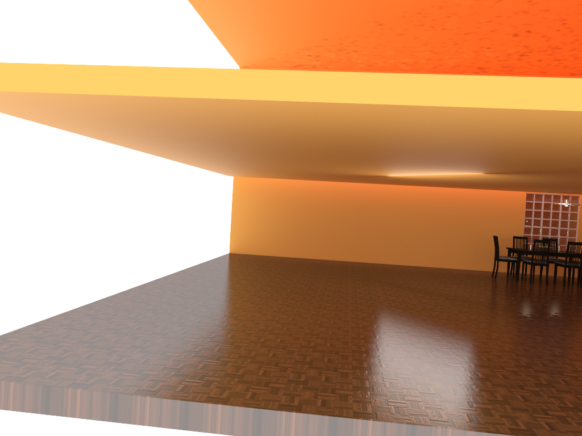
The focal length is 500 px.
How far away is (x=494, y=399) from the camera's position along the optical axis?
125 inches

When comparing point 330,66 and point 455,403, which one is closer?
point 455,403

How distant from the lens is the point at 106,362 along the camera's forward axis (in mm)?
3441

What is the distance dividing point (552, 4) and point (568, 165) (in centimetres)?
330

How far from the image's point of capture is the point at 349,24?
8.30m

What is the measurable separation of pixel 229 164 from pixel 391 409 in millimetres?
5341

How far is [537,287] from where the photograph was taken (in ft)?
28.2

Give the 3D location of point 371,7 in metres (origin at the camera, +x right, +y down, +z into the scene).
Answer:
(1.22, -3.16, 7.57)

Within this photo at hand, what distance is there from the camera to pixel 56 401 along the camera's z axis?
2.95m

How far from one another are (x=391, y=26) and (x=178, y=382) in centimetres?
706

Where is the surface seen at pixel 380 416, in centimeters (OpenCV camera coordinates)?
(50, 111, 280)

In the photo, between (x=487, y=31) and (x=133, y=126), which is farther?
(x=487, y=31)

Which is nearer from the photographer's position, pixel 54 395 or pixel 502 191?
pixel 54 395

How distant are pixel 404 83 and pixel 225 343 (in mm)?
2489

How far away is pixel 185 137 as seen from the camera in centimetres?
460

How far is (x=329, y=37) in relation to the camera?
8.98 meters

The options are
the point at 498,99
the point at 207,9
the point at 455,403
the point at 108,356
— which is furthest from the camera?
the point at 207,9

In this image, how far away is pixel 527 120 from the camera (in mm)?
2902

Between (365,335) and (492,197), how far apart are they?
726 cm

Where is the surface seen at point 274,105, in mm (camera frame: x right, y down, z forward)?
(-93, -650, 2902)

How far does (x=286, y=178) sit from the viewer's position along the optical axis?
415 inches

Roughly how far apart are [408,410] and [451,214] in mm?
8467

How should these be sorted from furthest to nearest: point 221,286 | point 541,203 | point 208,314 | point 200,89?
point 541,203, point 221,286, point 208,314, point 200,89
